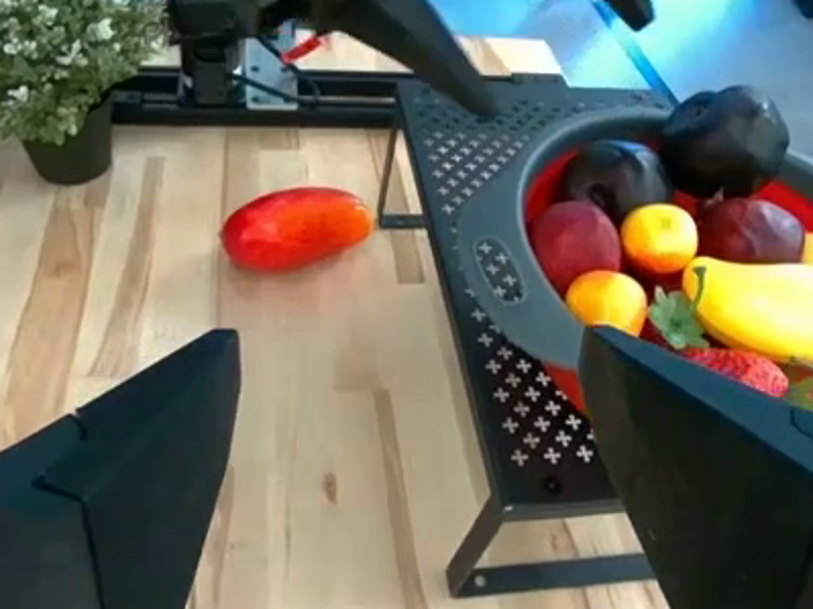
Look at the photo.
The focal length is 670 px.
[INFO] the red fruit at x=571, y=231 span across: 3.4 cm
